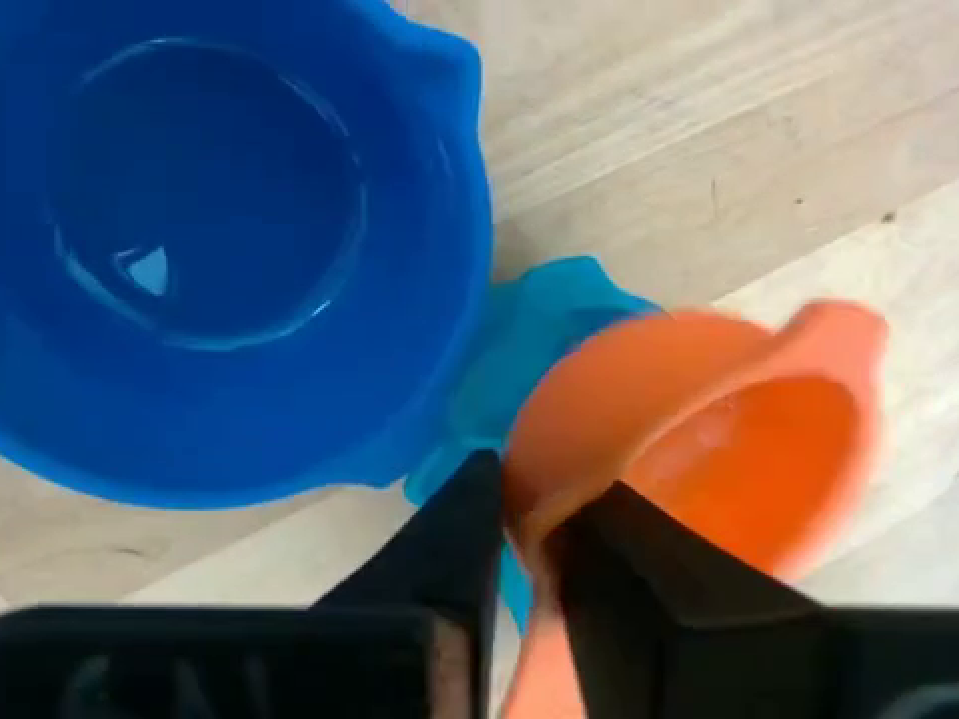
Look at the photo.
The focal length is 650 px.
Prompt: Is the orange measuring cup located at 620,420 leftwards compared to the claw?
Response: No.

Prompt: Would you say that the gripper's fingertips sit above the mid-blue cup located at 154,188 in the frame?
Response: No.

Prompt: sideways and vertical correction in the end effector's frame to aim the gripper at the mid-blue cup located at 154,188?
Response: Left 6.7 centimetres; up 4.4 centimetres.

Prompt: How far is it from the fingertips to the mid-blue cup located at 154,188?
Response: 8.5 centimetres.

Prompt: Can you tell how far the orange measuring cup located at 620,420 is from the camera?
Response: 8.6 centimetres.

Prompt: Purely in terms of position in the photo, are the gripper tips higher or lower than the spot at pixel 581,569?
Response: Higher.

